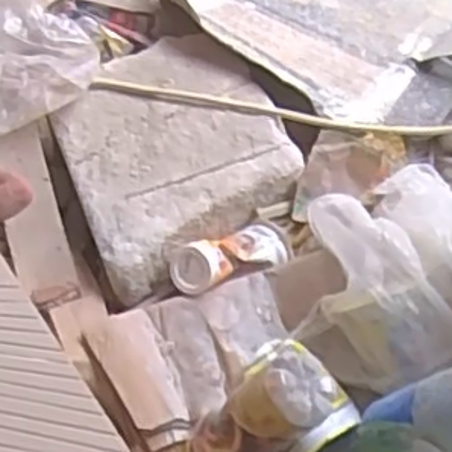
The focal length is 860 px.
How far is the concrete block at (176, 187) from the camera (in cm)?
82.0
